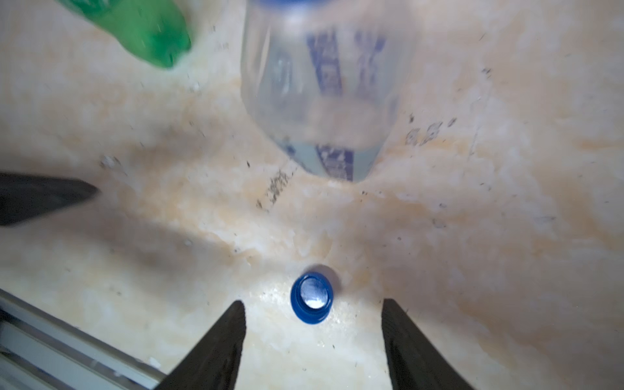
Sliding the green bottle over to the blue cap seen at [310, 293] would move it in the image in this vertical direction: down.
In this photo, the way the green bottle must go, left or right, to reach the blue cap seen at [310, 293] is right.
